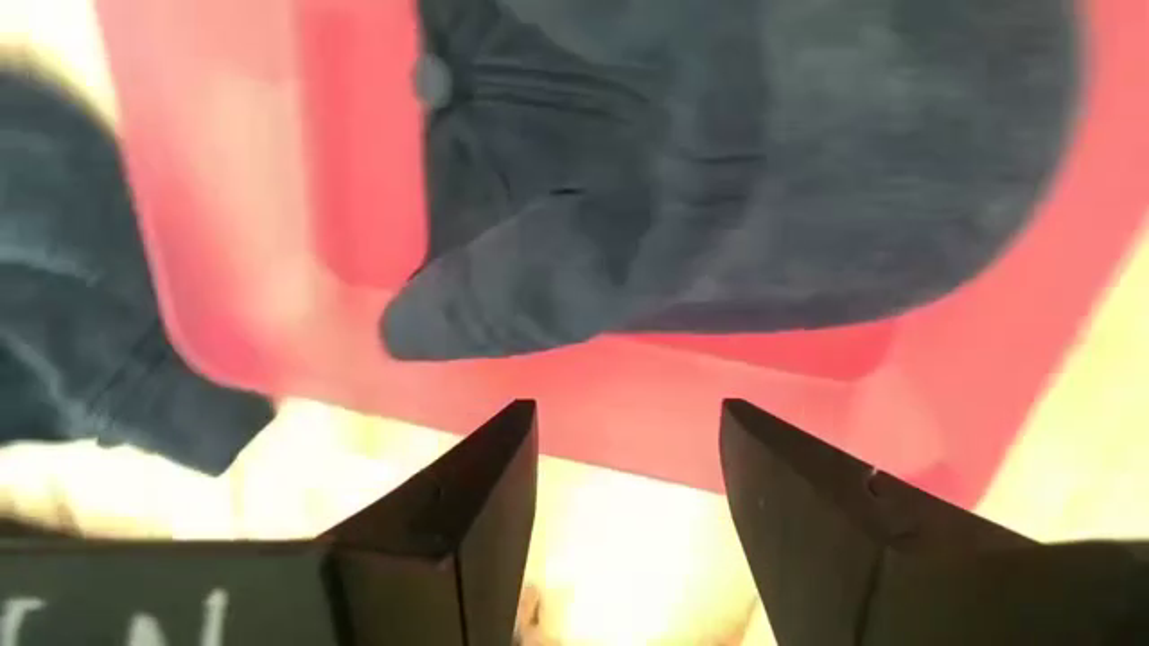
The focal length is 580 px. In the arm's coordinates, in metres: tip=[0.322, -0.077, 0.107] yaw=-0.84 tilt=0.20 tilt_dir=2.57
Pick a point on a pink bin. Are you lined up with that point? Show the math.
Pink bin: at (270, 108)
Spot straight below the gripper: (665, 275)
Gap right in the picture ≈ -0.153 m
Gap up in the picture ≈ 0.053 m
Picture right, in the arm's axes = (cos(yaw), sin(yaw)) = (cos(-0.84), sin(-0.84)) = (0.667, -0.745)
Picture up, in the arm's axes = (-sin(yaw), cos(yaw)) = (0.745, 0.667)
Move = gap right * picture right + gap up * picture up = -0.153 * (0.667, -0.745) + 0.053 * (0.745, 0.667) = (-0.063, 0.149) m
New position = tip + move = (0.322, -0.077) + (-0.063, 0.149) = (0.259, 0.072) m
Length of the move = sqrt((-0.063)^2 + 0.149^2) = 0.162 m
Lined up (within 0.02 m)? 0.162 >= 0.02, so no
